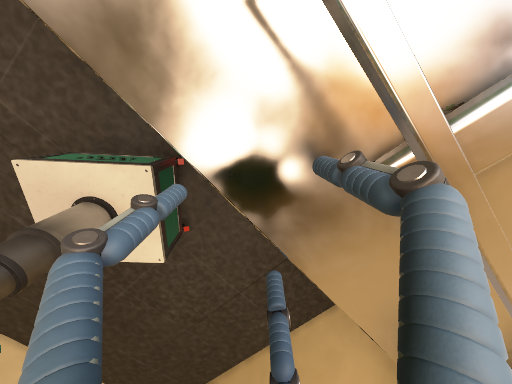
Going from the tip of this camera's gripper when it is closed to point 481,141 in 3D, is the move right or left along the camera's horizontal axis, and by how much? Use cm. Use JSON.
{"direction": "right", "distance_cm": 14.8}

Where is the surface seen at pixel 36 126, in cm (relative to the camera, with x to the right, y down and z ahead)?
(-116.4, -34.7, 98.2)

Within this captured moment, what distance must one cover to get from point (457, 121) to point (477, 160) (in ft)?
0.11

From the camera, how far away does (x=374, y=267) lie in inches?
7.18

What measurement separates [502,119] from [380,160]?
0.07 metres

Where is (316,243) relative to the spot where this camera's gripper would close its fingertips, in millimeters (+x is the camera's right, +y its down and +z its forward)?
(53, 27, 6)

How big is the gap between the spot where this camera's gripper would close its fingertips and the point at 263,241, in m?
1.13

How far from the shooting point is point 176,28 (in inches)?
4.56

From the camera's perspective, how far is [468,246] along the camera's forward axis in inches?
1.74

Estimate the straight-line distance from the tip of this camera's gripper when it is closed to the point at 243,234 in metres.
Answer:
1.10

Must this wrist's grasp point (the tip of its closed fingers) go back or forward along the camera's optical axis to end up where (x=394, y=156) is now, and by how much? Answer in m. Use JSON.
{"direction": "back", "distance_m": 0.035}

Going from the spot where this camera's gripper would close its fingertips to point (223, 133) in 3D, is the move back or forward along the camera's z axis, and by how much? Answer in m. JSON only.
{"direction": "back", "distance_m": 0.028}

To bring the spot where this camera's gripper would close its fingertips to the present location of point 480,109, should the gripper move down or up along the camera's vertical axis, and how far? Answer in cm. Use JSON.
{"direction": "up", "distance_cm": 7.3}

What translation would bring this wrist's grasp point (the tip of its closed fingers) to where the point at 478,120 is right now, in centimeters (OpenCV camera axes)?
(14.0, -6.6, -4.7)

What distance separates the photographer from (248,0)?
11.2cm

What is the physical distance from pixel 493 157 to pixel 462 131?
33mm

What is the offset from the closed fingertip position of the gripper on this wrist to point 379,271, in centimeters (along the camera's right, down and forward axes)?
(12.0, 5.9, 1.8)

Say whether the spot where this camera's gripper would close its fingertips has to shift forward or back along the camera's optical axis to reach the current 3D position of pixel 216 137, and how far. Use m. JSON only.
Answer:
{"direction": "back", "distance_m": 0.027}

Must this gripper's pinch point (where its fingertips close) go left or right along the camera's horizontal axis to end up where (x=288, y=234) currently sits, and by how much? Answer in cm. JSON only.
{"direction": "right", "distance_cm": 2.7}

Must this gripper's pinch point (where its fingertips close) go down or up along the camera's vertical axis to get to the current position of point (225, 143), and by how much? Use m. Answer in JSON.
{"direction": "up", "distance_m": 0.057}
